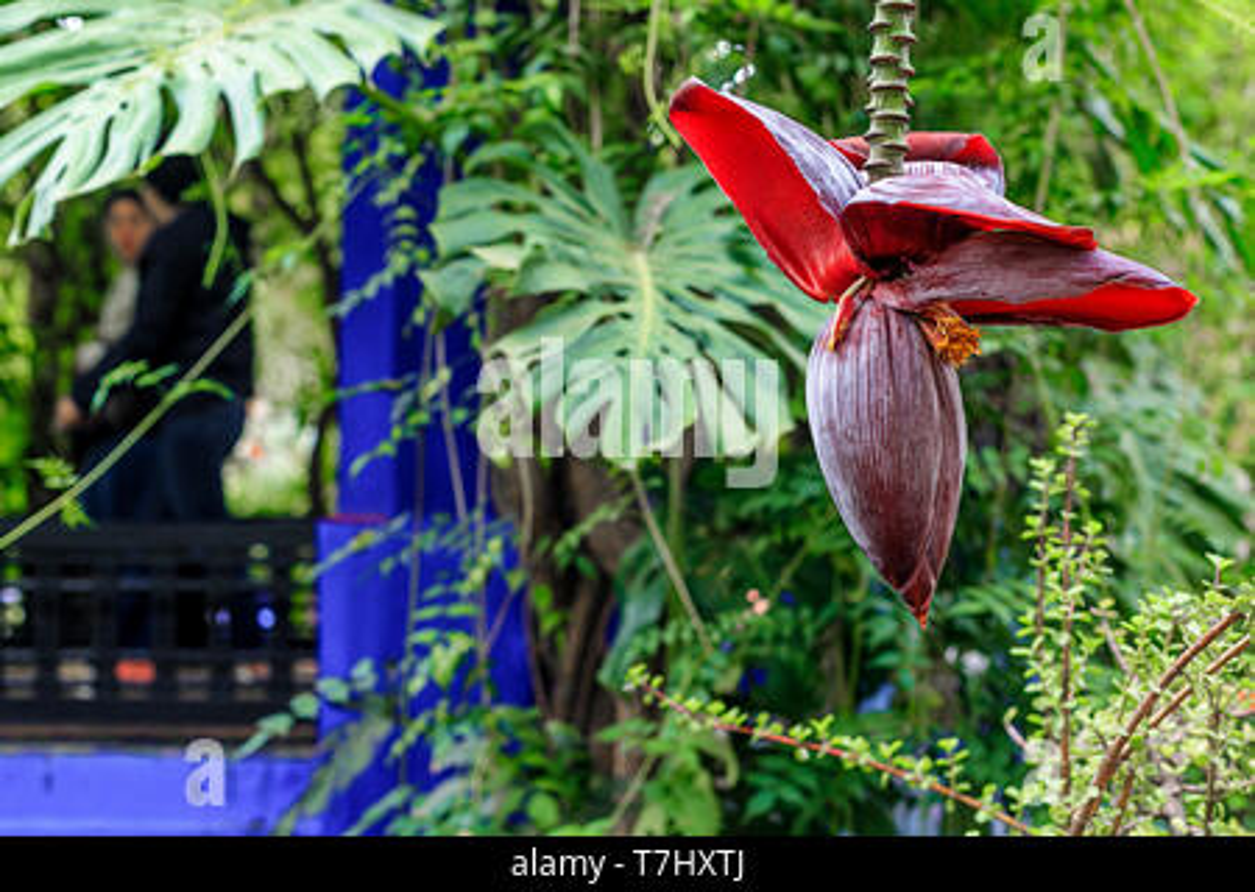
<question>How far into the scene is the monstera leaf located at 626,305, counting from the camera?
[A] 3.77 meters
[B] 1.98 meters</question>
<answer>[B] 1.98 meters</answer>
